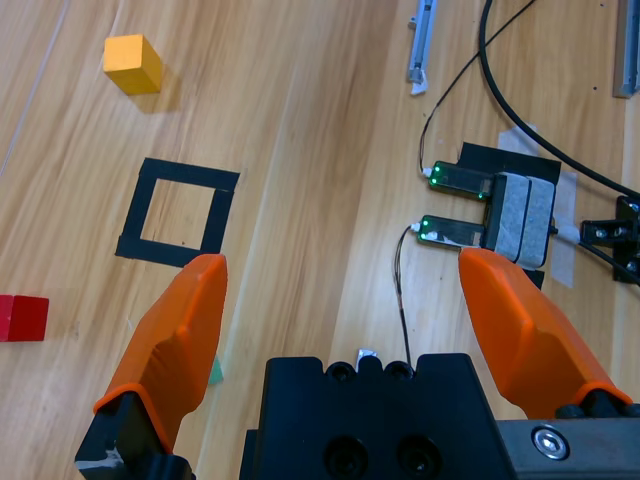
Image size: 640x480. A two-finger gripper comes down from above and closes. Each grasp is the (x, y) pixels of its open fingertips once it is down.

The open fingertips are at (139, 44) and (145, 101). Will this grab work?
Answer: Yes

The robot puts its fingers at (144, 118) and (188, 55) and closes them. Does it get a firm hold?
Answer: No

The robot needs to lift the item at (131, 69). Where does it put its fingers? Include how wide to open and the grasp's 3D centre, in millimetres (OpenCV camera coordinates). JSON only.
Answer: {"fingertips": [[110, 101], [152, 39]], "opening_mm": 81, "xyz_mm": [-197, -182, 410]}

